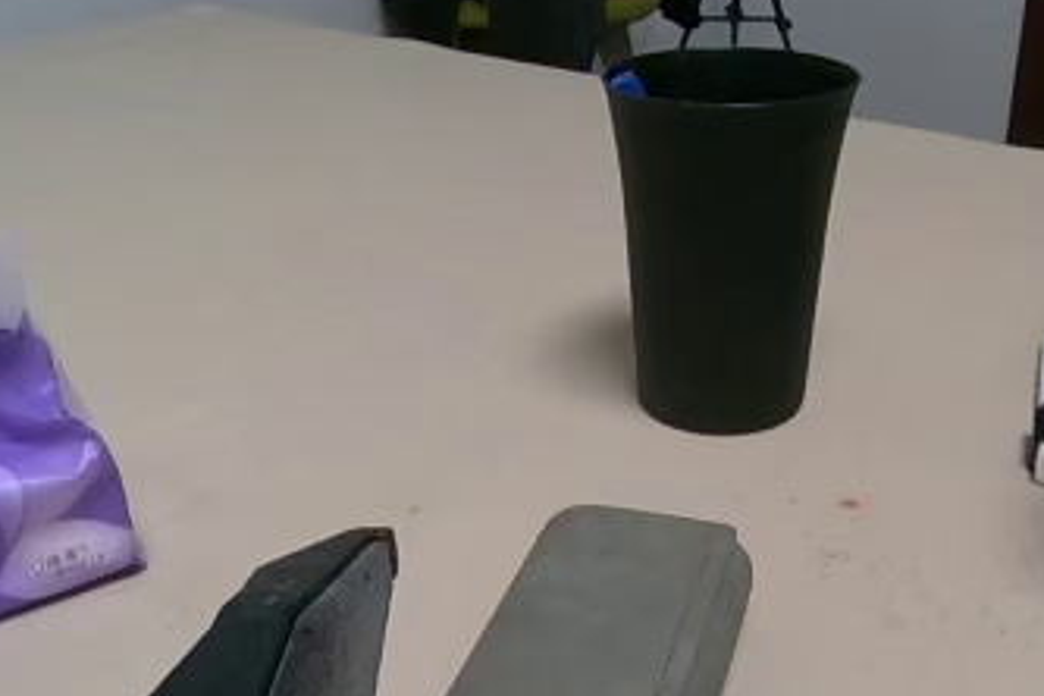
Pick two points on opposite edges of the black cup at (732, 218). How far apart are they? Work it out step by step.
Physical size ≈ 13.2 cm
Edges: (732, 51), (732, 434)
Size in pixels = 434 - 51 = 383 px
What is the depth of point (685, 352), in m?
0.405
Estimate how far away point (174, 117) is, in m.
0.806
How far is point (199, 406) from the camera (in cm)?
44.2
